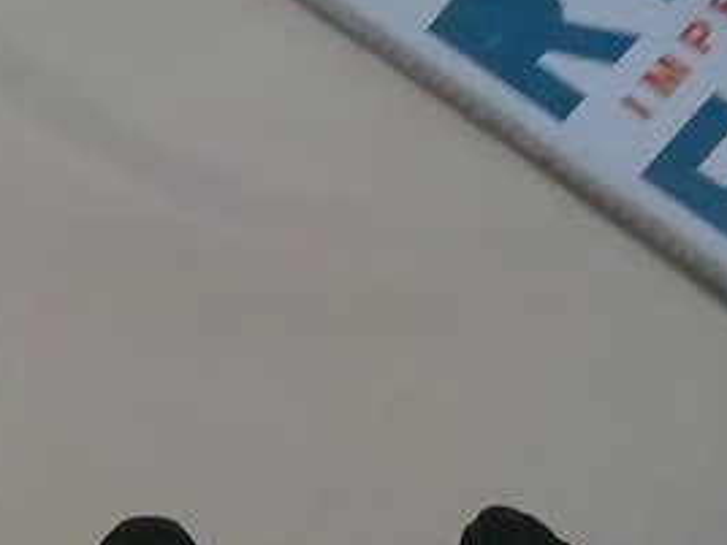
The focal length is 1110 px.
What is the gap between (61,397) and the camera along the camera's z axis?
0.209 metres

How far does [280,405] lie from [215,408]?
1.2 cm

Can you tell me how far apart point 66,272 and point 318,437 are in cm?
6.4

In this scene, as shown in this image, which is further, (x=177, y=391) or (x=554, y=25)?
(x=554, y=25)

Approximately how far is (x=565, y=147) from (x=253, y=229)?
0.223 ft

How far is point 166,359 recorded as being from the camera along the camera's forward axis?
0.215m

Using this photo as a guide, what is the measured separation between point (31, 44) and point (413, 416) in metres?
0.129

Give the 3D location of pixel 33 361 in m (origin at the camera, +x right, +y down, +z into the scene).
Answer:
(-0.065, 0.018, 0.213)

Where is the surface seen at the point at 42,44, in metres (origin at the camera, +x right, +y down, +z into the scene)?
(-0.075, -0.053, 0.261)

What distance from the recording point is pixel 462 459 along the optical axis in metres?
0.207

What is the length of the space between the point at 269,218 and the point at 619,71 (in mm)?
80

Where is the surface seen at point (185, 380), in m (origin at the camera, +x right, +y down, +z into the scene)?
(-0.035, 0.021, 0.213)

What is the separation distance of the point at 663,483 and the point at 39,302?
0.126 metres

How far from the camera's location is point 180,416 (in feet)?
0.683

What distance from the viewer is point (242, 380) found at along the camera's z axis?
0.700 ft

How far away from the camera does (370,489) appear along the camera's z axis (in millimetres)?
202

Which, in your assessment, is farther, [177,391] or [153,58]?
[153,58]

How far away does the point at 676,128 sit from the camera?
0.793 ft

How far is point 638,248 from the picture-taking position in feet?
0.768

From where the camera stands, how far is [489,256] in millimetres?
232

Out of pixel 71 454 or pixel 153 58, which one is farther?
pixel 153 58
